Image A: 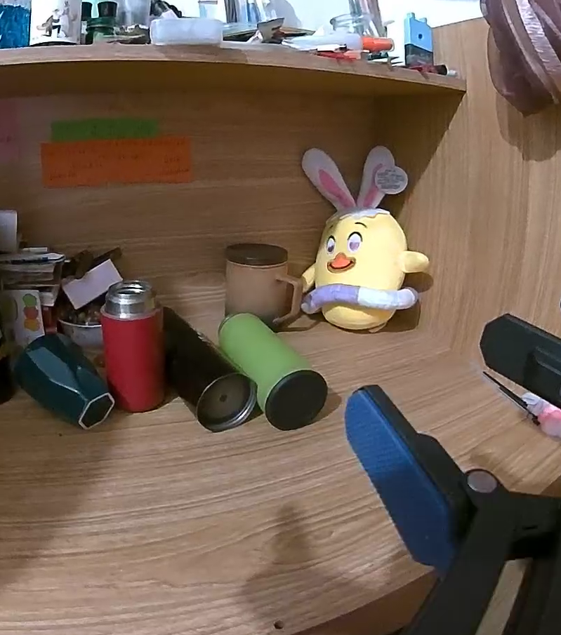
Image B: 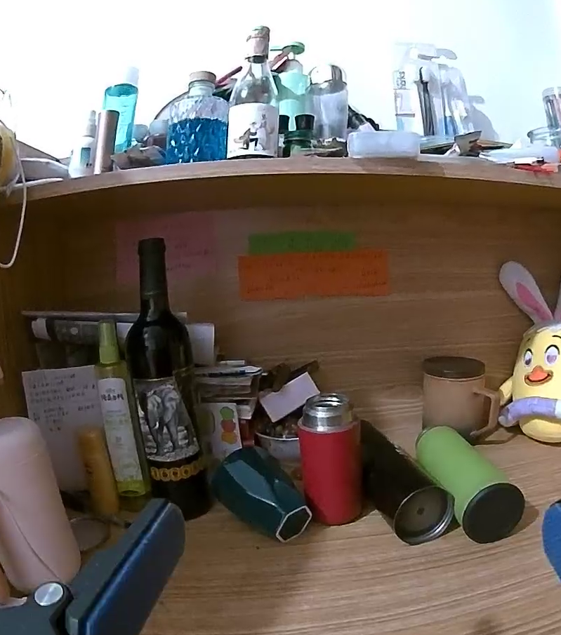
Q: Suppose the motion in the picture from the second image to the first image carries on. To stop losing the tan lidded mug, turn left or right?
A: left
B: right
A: A: left
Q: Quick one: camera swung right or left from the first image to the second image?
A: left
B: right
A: A: left
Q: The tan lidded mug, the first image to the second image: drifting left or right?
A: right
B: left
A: A: right
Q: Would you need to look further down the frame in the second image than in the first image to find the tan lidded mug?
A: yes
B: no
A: A: yes
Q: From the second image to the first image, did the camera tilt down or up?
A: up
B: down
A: B: down
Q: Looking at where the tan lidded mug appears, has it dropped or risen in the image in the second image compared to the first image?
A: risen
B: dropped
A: B: dropped
